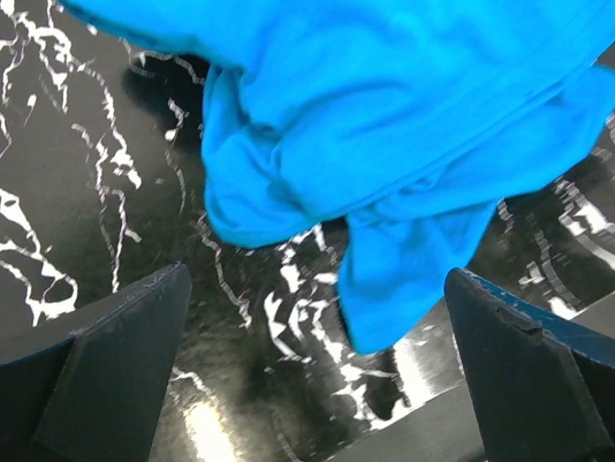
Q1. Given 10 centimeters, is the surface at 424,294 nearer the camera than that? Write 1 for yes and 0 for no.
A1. 0

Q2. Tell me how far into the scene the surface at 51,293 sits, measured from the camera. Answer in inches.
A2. 9.5 inches

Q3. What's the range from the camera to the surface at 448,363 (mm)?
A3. 224 millimeters

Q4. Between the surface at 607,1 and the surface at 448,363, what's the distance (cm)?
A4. 19.5 centimeters

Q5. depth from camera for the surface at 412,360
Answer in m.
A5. 0.225 meters

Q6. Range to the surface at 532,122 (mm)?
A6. 233 millimeters

